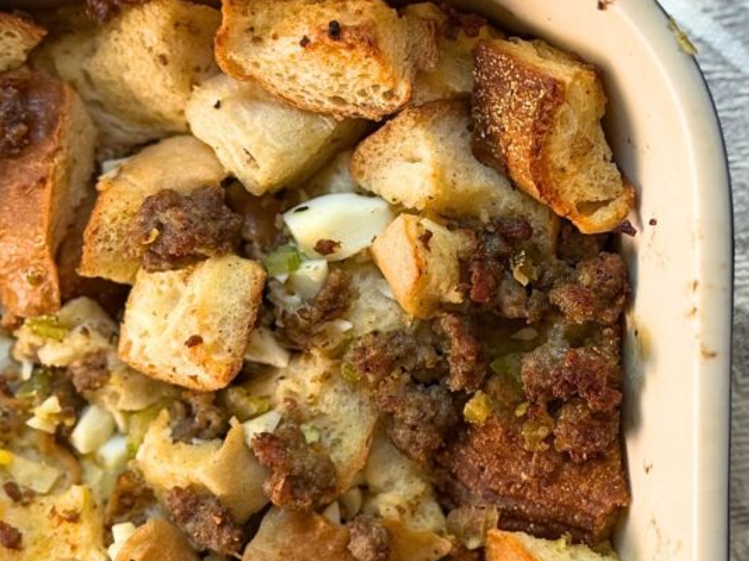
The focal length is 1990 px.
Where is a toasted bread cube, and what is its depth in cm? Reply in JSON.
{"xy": [27, 195], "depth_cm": 41.5}
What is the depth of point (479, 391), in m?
0.41
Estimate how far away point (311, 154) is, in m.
0.41
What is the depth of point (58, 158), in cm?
41.5
